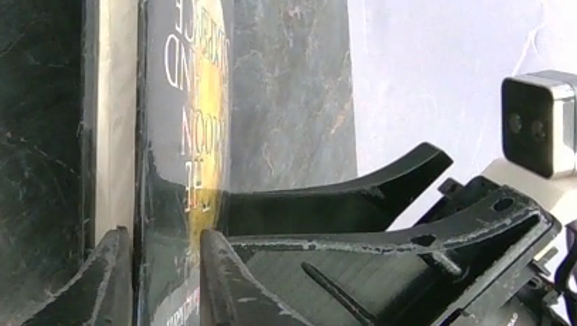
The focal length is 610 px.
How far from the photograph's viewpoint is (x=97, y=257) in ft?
0.384

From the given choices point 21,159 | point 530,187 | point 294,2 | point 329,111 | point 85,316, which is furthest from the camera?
point 329,111

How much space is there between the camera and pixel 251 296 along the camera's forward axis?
10.1cm

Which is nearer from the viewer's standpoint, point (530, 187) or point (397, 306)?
point (397, 306)

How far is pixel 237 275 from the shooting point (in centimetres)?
11.2

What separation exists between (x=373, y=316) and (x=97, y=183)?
0.142 meters

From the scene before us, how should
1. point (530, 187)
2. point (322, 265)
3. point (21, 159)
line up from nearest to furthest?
point (21, 159), point (322, 265), point (530, 187)

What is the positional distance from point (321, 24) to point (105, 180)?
35.6cm

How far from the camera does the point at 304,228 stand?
0.987 feet

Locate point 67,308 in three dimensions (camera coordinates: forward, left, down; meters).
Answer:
(0.091, 0.035, 0.023)

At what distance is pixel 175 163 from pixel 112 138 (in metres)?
0.025

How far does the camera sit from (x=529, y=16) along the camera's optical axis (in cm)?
53.0

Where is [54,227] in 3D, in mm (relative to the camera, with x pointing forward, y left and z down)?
(198, 79, 22)

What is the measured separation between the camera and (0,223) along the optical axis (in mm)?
175

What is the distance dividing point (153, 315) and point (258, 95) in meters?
0.234

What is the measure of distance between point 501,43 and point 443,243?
348mm

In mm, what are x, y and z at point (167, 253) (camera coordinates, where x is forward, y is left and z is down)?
(150, 30, 22)

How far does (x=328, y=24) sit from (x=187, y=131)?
13.20 inches

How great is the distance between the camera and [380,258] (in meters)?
0.237

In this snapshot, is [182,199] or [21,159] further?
[21,159]

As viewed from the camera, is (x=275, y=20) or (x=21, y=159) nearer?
(x=21, y=159)

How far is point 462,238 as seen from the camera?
0.795 feet

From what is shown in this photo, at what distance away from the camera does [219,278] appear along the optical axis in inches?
4.33
